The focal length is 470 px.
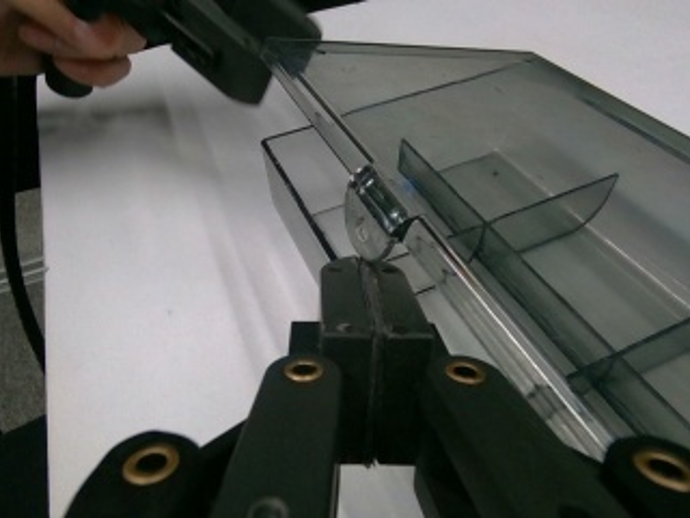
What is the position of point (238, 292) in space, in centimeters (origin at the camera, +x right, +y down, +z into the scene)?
(-4.3, 1.3, 18.4)

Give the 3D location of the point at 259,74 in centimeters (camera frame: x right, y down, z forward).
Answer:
(-3.1, -6.8, 17.0)

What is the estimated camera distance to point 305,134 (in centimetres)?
17.6

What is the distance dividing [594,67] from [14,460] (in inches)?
15.83

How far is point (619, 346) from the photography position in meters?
0.164

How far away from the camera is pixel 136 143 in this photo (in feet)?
0.849

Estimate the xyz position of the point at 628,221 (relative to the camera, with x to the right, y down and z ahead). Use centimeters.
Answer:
(10.8, -1.5, 18.8)

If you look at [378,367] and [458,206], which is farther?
[458,206]

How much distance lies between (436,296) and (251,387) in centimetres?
7.6

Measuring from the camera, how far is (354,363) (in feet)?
0.233

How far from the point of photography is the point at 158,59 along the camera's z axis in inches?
13.17

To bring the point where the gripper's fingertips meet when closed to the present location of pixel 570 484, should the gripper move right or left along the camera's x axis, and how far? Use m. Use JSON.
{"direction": "right", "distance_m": 0.022}

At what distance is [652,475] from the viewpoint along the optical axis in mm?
52

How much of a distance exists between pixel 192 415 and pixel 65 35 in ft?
0.472

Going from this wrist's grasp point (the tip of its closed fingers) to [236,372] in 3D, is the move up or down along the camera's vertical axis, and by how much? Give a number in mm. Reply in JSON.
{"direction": "down", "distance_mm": 33}

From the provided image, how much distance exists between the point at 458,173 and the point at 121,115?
0.205 m

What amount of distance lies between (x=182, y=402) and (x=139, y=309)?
0.047 m

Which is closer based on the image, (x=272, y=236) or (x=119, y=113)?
(x=272, y=236)

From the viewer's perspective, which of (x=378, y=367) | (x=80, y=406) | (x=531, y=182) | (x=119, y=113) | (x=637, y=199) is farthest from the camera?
(x=119, y=113)

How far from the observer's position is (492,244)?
0.167 metres

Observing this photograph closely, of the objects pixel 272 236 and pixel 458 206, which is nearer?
pixel 458 206

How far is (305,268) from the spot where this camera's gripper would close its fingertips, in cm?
8.1

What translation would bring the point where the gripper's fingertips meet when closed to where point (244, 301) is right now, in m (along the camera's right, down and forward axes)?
(-0.040, 0.010, 0.069)

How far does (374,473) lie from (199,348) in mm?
75

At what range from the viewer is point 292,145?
0.176 meters

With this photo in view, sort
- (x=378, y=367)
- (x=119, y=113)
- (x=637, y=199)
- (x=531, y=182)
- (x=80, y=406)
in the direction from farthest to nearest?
(x=119, y=113), (x=531, y=182), (x=637, y=199), (x=80, y=406), (x=378, y=367)

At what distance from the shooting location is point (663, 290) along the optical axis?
18.0 centimetres
